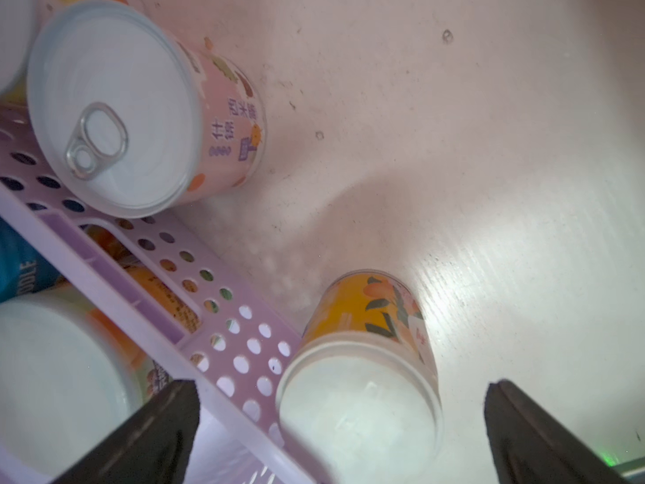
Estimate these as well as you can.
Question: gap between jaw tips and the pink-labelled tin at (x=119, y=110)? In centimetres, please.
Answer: My estimate: 13.4 cm.

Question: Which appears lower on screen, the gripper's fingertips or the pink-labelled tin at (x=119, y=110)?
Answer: In the picture, the gripper's fingertips appear lower than the pink-labelled tin at (x=119, y=110).

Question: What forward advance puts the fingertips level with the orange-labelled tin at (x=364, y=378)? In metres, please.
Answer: 0.013 m more.

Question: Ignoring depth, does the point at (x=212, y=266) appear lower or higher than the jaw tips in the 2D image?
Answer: In the 2D image, the point at (x=212, y=266) appears higher than the jaw tips.

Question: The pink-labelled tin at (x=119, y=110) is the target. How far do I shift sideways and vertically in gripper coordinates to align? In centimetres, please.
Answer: It's 9.2 cm left and 7.4 cm up.

